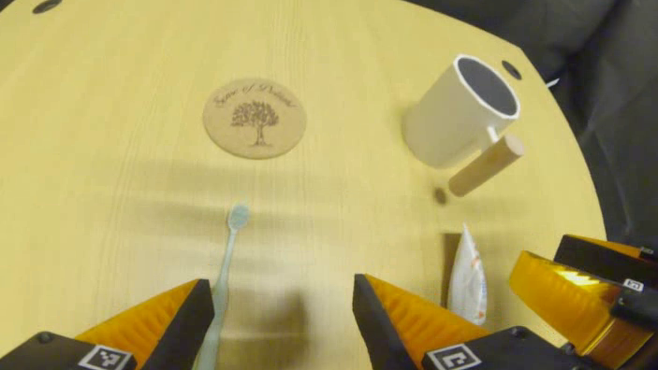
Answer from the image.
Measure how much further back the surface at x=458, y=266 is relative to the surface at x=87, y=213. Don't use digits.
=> Six centimetres
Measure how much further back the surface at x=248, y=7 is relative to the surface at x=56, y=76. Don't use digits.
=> Fourteen centimetres
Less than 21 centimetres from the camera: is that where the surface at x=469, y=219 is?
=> Nope
